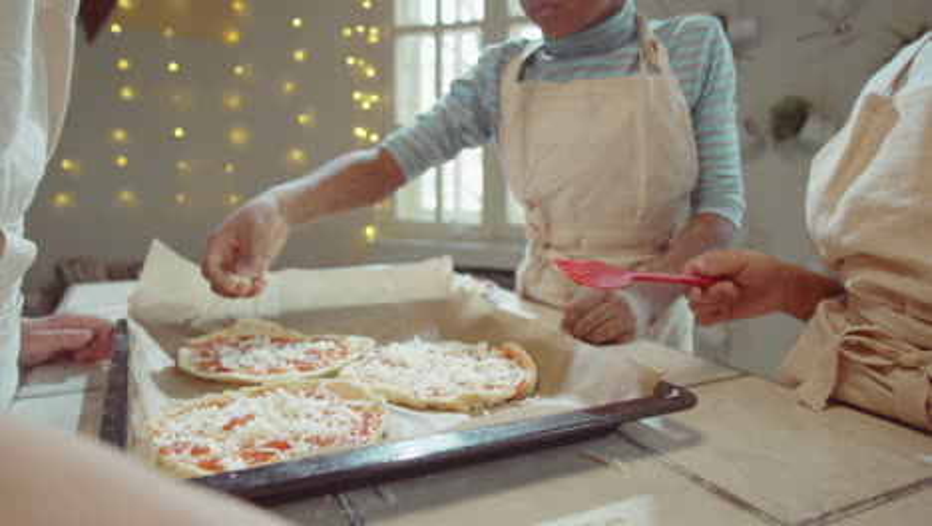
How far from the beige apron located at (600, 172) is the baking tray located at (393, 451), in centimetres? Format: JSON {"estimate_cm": 53.3}
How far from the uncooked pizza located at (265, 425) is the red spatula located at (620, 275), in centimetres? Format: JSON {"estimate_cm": 33.6}
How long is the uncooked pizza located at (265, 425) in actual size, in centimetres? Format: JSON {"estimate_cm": 19.5}
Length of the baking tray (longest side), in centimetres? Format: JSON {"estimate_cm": 39.8}
